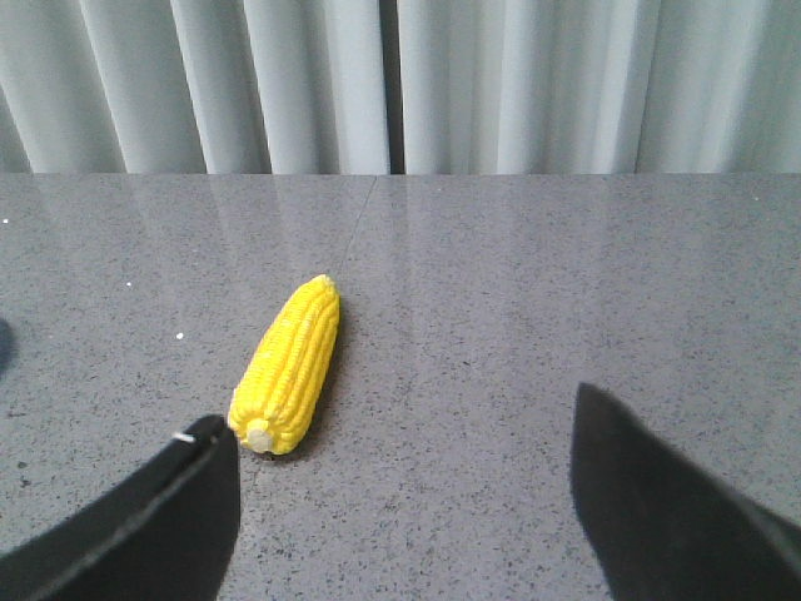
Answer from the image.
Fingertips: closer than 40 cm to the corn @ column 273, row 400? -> yep
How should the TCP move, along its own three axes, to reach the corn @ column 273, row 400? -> 7.7 cm to the left; 11.9 cm down; 21.7 cm forward
